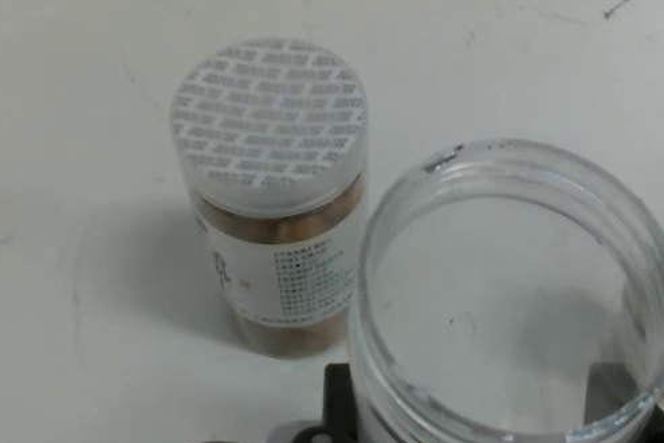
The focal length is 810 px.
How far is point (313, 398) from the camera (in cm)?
33.8
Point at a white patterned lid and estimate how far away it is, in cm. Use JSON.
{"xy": [268, 120], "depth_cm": 25.9}
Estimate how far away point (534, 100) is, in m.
0.417
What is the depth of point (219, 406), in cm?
33.6
